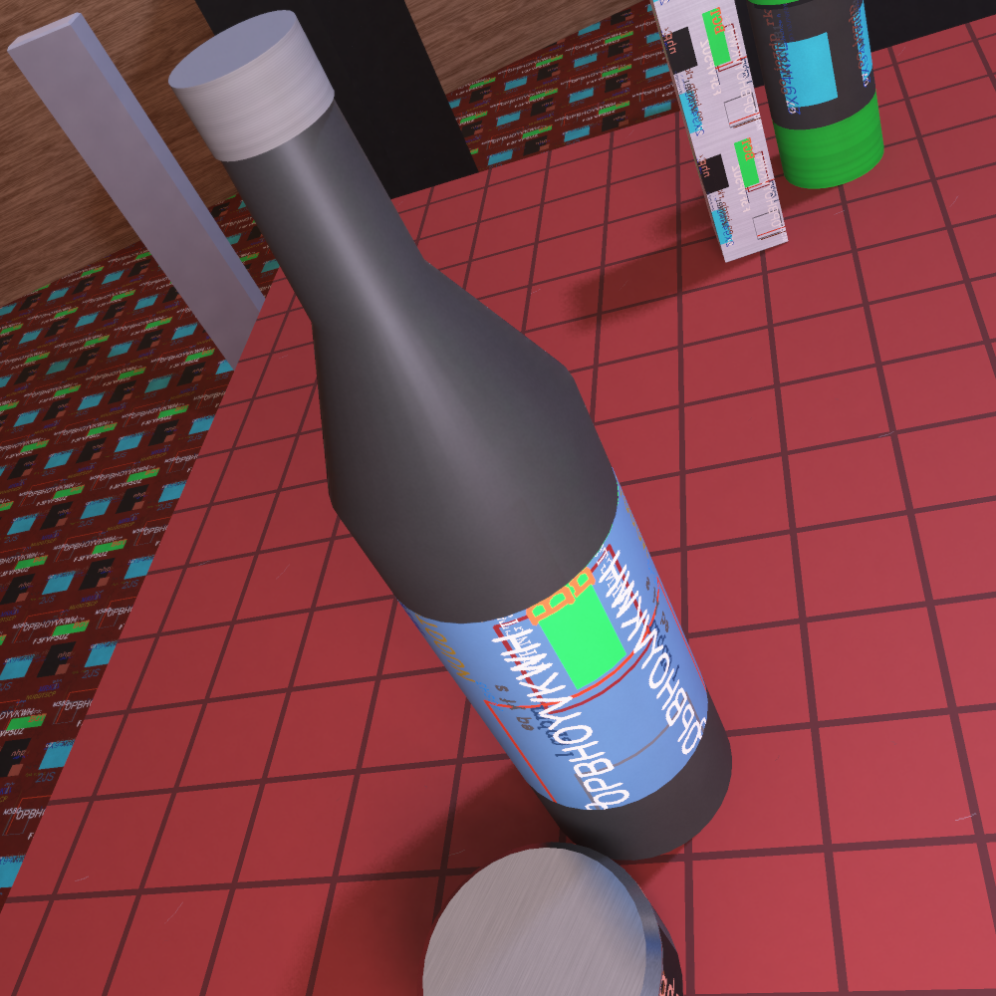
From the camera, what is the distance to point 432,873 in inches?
16.43

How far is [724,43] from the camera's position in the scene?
531mm

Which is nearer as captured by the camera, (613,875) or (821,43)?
(613,875)

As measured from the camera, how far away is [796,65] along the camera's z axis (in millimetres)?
584

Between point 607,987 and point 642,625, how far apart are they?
114 mm

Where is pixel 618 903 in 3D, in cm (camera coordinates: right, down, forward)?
(3.9, 13.2, 34.4)

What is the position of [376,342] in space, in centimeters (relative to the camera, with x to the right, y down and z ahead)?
(-2.9, -3.7, 25.0)

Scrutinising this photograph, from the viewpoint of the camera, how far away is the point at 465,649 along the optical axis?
1.002ft

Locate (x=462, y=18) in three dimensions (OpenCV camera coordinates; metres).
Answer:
(-0.103, -1.399, 3.073)

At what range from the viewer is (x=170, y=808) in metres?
0.492

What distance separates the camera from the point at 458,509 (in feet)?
0.867

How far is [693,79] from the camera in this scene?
543 mm

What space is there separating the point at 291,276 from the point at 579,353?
0.382 meters

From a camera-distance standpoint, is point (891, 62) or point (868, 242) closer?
point (868, 242)

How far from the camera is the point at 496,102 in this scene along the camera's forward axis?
302.8 cm

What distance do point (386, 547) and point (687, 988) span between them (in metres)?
0.192

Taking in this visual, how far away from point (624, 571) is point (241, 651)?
30.0cm

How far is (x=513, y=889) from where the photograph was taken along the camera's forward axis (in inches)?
14.21

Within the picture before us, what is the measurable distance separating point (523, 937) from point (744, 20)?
183.1 centimetres

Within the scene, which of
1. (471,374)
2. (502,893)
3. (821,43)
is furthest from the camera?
(821,43)

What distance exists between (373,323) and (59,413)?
8.906ft

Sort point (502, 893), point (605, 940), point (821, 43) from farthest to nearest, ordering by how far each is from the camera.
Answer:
point (821, 43), point (502, 893), point (605, 940)

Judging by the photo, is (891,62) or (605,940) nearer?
(605,940)
